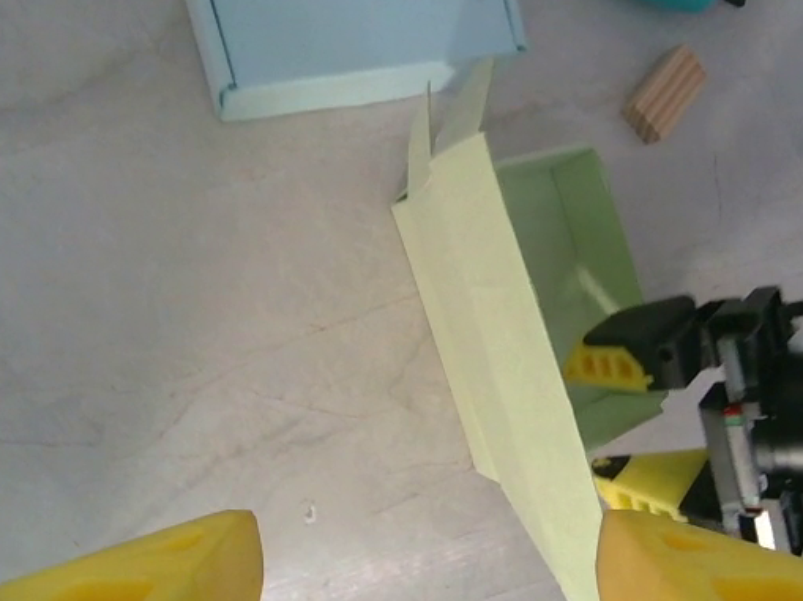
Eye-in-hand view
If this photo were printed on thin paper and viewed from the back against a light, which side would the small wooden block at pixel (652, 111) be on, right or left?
Left
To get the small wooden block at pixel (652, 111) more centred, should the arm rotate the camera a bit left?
No
